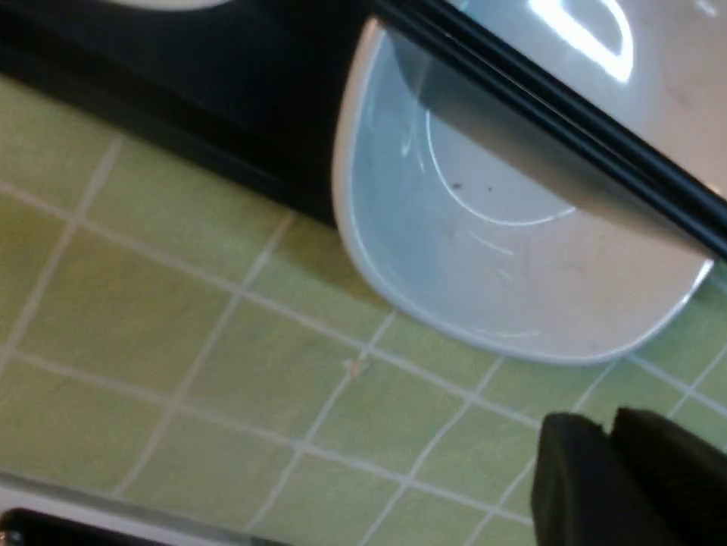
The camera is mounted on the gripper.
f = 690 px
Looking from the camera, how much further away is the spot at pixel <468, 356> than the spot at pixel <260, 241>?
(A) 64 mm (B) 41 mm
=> (B)
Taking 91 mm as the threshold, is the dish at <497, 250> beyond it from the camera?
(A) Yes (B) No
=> (A)
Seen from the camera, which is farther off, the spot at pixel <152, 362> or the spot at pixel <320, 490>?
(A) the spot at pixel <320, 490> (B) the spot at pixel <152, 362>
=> (A)
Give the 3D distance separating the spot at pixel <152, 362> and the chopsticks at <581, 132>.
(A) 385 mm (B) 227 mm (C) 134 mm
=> (C)
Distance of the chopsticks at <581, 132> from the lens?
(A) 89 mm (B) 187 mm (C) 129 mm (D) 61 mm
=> (B)
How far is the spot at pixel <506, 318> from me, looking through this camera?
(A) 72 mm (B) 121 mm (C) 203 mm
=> (C)
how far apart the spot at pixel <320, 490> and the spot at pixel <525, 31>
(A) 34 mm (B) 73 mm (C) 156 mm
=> (C)
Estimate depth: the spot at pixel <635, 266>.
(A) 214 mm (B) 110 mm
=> (A)
